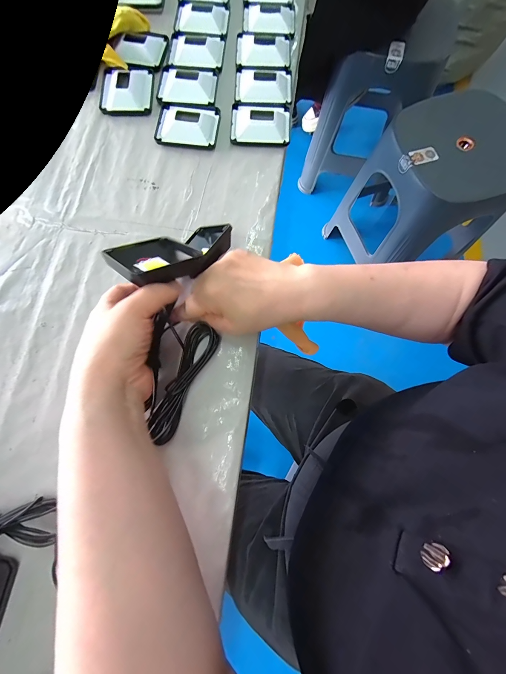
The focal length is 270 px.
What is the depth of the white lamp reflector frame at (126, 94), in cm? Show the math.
Edge pixels: (101, 91), (153, 91)
Physical span ≈ 7.0 cm
Apparent span = 153 - 101 = 52 px
Depth = focal length · physical span / apparent span = 270 · 7.0 / 52 = 36.3 cm
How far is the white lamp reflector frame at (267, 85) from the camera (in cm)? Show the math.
Edge pixels: (235, 85), (292, 88)
Physical span ≈ 7.8 cm
Apparent span = √((292 - 235)² + (88 - 85)²) = 57 px
Depth = focal length · physical span / apparent span = 270 · 7.8 / 57 = 36.9 cm
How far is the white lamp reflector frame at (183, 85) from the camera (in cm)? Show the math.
Edge pixels: (158, 85), (216, 90)
Physical span ≈ 7.8 cm
Apparent span = √((216 - 158)² + (90 - 85)²) = 58 px
Depth = focal length · physical span / apparent span = 270 · 7.8 / 58 = 36.3 cm
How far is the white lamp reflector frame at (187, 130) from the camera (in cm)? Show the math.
Edge pixels: (157, 123), (218, 131)
Physical span ≈ 8.0 cm
Apparent span = √((218 - 157)² + (131 - 123)²) = 62 px
Depth = focal length · physical span / apparent span = 270 · 8.0 / 62 = 34.8 cm
